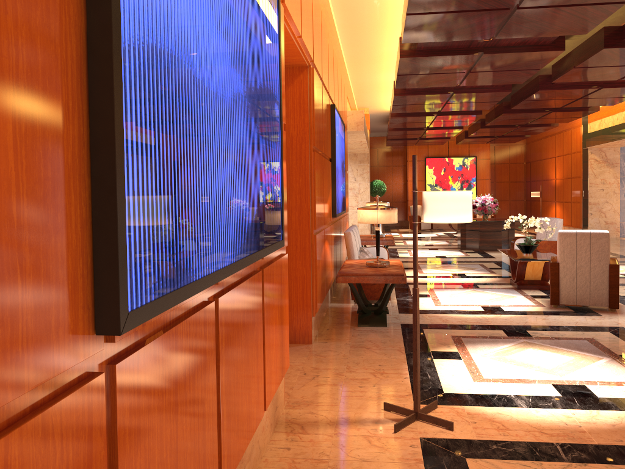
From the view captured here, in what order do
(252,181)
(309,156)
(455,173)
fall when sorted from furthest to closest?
(455,173) > (309,156) > (252,181)

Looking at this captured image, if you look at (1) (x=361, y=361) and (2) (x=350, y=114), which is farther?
(2) (x=350, y=114)

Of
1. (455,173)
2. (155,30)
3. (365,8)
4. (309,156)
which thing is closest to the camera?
(155,30)

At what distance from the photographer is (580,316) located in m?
6.14

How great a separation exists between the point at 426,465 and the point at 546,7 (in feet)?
15.3

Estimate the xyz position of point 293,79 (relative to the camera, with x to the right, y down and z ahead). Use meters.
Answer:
(-0.18, -1.26, 5.10)

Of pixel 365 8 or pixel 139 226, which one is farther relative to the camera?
pixel 365 8

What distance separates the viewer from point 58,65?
1025 mm

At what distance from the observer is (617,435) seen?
10.3 feet

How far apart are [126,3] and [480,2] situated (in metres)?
4.84

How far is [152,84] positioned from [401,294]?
669cm

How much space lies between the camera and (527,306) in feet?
22.0

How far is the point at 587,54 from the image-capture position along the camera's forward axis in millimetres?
7647

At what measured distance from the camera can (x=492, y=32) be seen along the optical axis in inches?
248

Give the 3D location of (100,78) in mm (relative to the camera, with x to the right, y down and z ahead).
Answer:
(-440, -279, 1122)

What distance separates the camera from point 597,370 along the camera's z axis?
4288mm

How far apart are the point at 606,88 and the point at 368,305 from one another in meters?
6.69

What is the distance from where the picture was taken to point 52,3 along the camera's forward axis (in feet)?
3.31

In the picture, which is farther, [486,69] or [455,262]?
[455,262]

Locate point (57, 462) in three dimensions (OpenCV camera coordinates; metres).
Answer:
(-0.48, 0.47, 1.01)

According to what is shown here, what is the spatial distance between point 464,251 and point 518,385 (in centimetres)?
938

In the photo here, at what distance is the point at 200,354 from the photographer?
5.96 feet

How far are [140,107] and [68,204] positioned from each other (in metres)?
0.32
